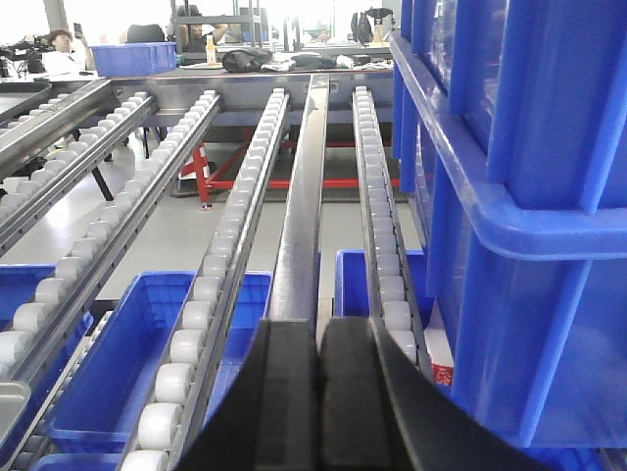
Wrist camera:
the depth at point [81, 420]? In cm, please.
Roughly 88.0 centimeters from the viewpoint.
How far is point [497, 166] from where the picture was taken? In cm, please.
22.7 centimeters.
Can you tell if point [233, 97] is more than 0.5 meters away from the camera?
Yes.
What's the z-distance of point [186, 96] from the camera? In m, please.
1.034 meters from the camera.
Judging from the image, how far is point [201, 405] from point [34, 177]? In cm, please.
My estimate is 48.8 centimeters.
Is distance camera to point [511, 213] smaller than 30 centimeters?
Yes.
